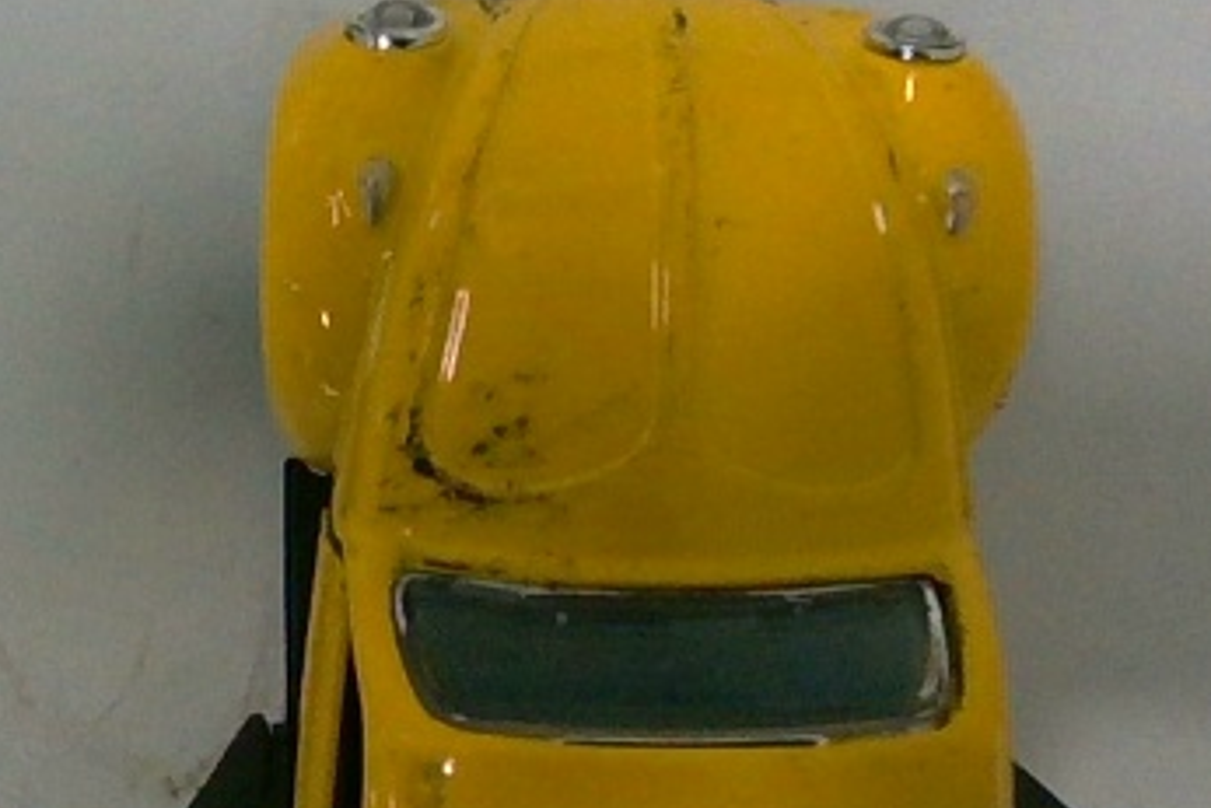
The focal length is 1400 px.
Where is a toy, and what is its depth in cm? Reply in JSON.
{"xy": [645, 274], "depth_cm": 7.5}
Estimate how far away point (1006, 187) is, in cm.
8.2
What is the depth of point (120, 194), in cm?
10.0
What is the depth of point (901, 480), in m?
0.08
